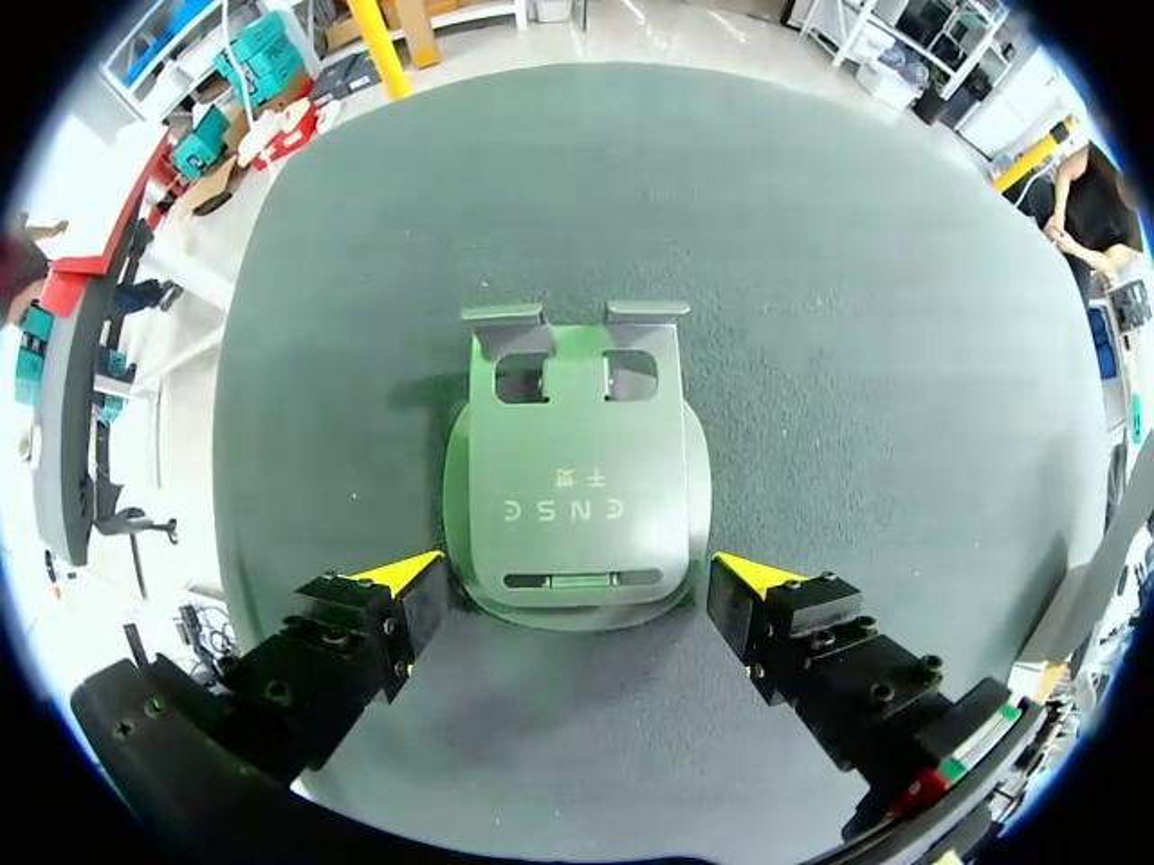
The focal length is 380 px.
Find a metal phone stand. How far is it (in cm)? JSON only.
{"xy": [574, 483], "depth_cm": 9.7}
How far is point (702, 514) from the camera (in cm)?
11.4
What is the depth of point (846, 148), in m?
0.141
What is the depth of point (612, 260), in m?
0.127
